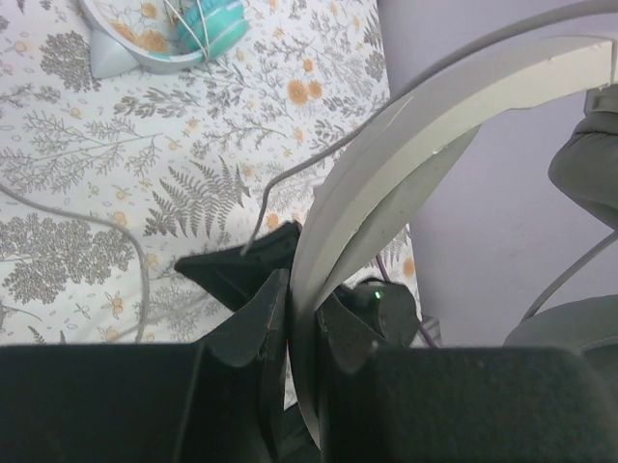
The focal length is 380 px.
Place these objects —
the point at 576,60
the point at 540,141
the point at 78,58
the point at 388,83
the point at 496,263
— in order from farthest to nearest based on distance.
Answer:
the point at 388,83
the point at 496,263
the point at 540,141
the point at 78,58
the point at 576,60

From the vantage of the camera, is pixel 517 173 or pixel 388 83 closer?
pixel 517 173

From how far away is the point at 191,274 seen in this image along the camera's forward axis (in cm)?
36.9

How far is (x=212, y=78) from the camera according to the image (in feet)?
1.649

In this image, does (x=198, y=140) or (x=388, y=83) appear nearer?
(x=198, y=140)

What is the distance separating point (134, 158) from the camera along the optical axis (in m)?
0.436

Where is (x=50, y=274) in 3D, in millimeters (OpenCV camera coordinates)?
(-255, 40, 380)

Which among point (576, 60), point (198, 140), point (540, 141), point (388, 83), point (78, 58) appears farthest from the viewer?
point (388, 83)

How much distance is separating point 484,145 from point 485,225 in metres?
0.148

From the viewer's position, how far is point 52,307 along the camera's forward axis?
381mm

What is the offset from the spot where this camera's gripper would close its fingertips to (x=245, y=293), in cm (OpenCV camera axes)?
(-5.5, 4.1, 23.3)

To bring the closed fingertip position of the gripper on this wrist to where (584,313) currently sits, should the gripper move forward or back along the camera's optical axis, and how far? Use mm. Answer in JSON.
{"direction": "forward", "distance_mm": 30}

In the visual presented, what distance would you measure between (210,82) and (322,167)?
0.219m

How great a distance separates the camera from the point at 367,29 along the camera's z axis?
0.712m

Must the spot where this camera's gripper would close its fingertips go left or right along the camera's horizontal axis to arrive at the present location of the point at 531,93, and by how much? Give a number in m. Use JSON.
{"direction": "right", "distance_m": 0.055}

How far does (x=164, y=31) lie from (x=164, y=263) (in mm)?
286

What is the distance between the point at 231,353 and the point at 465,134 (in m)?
0.078

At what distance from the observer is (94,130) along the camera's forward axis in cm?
40.9

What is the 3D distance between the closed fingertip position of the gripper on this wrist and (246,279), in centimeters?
23.1

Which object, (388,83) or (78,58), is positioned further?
(388,83)

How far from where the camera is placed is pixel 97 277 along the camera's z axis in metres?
0.407

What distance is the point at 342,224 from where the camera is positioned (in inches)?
3.92

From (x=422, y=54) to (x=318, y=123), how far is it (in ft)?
0.943

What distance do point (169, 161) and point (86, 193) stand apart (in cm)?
10.2

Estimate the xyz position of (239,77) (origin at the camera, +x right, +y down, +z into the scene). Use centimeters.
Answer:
(-8.6, -22.1, 53.0)

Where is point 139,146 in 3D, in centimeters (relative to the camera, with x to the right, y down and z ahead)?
(-18.9, -10.4, 44.0)

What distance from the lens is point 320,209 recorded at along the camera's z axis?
0.356 feet
